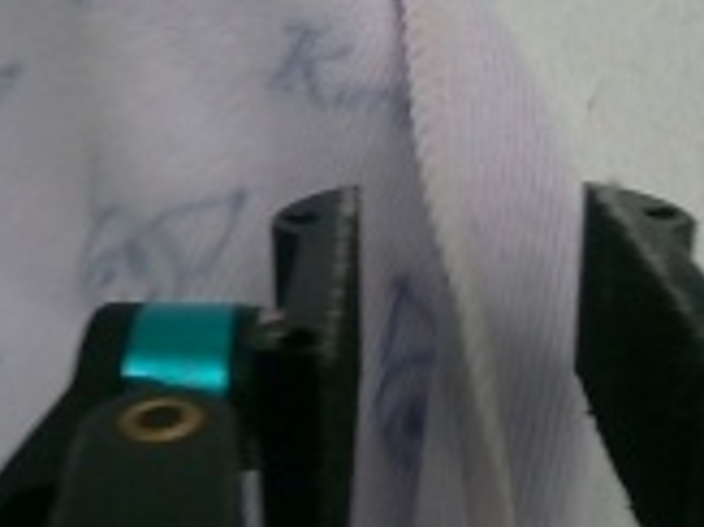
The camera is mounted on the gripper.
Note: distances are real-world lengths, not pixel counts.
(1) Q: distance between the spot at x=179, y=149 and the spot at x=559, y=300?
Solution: around 53 mm
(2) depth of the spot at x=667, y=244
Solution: around 86 mm
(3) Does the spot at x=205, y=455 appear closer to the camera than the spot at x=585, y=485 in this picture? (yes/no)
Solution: yes
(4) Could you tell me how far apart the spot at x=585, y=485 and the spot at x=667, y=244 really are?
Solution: around 28 mm
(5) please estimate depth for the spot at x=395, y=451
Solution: around 100 mm
